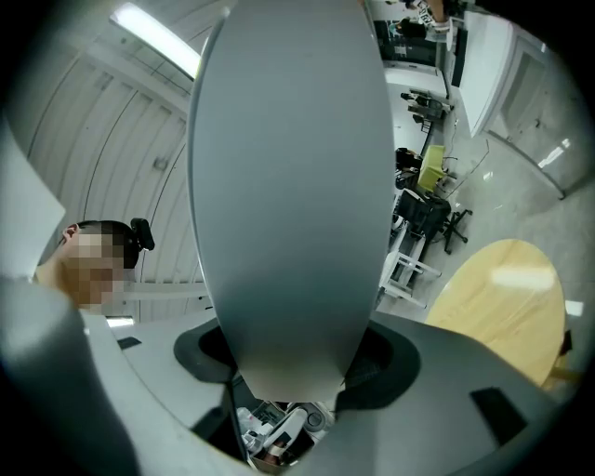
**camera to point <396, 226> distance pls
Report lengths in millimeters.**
2886 millimeters

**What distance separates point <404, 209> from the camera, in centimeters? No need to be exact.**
218 centimeters

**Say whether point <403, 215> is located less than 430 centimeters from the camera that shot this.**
Yes

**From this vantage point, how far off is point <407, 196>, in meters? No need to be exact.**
2.20 meters

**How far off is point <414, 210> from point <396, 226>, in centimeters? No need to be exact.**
81 centimeters

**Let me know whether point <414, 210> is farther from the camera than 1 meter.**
Yes

